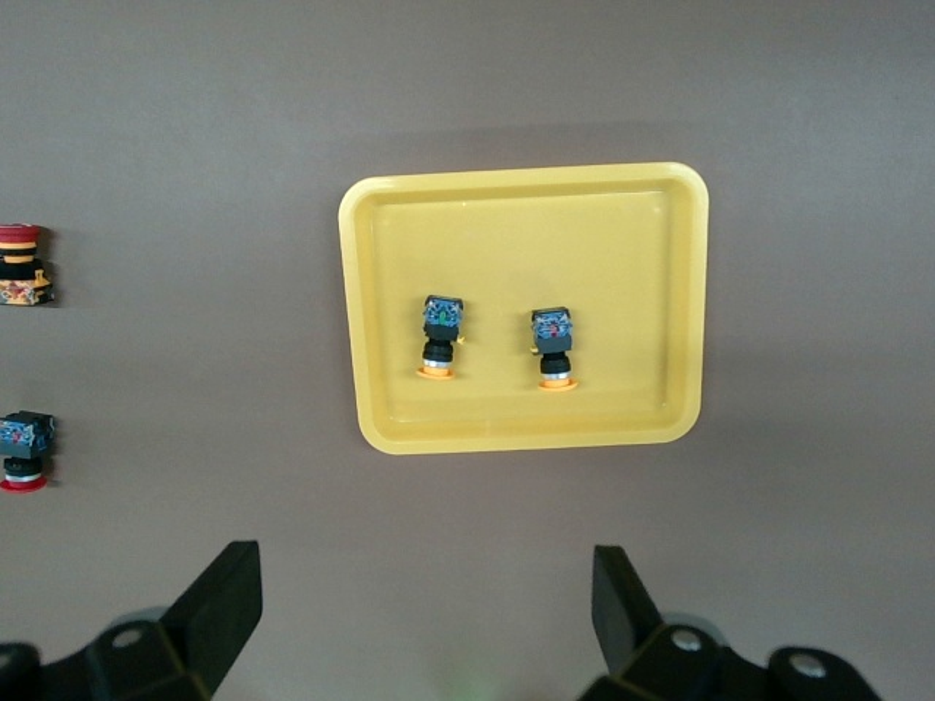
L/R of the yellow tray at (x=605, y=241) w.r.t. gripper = Right
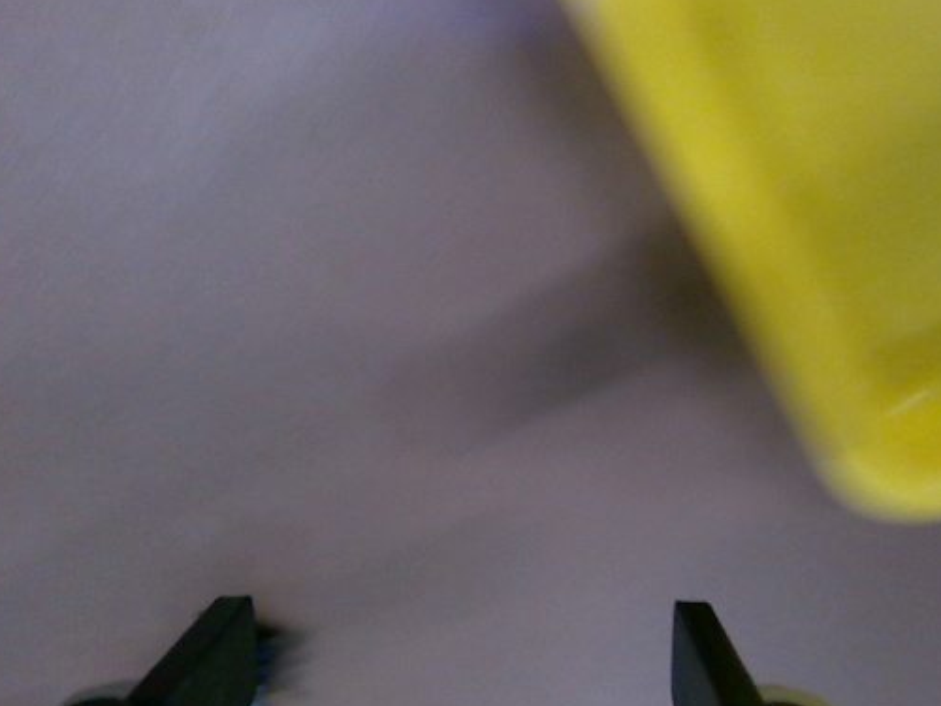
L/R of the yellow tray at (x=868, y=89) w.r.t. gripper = Right
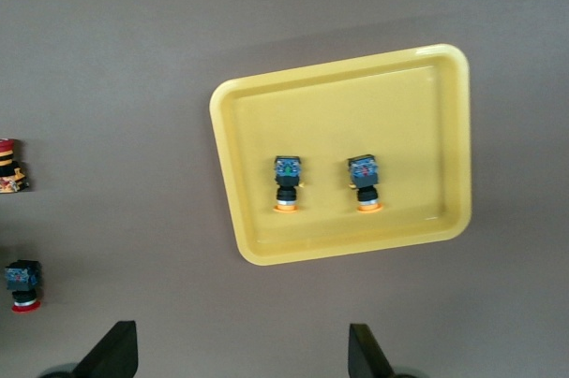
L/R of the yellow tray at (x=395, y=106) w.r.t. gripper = Right
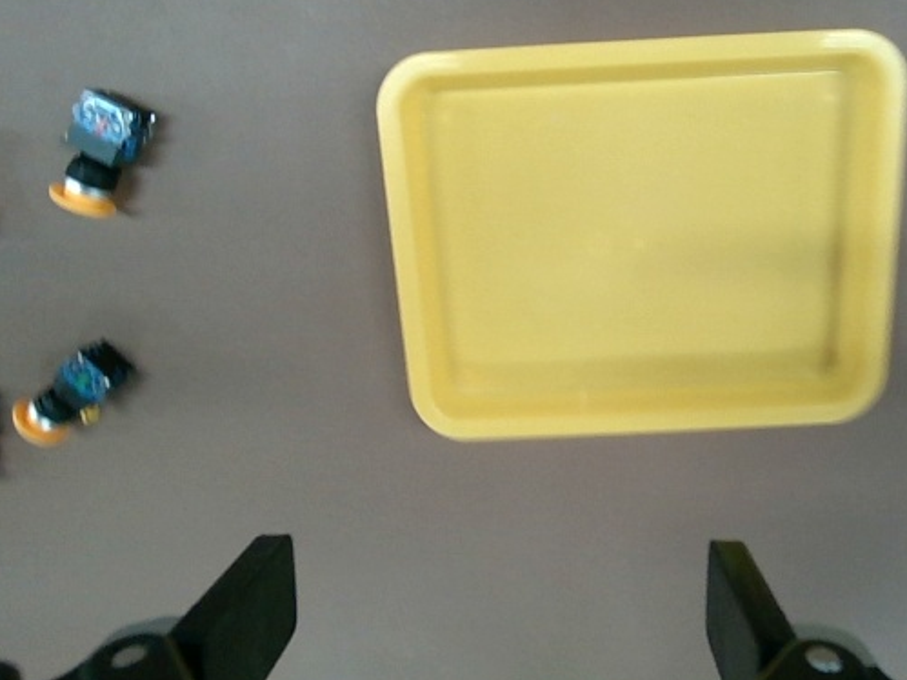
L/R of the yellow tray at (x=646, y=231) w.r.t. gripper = Right
